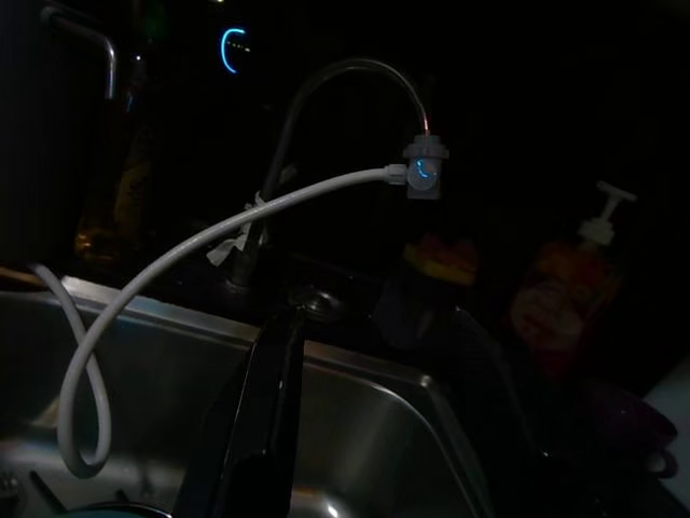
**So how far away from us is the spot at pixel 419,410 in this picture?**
19.8in.

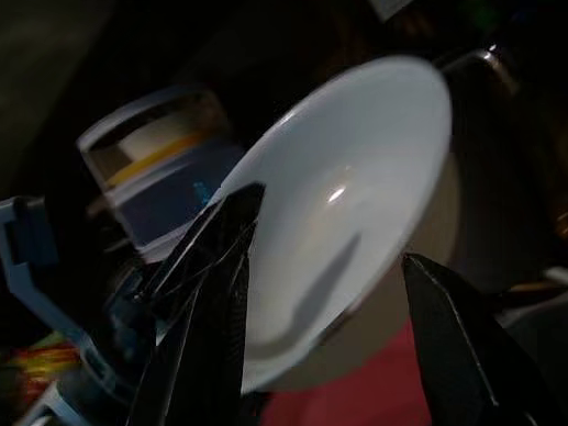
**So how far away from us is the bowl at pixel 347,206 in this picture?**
9.4in.

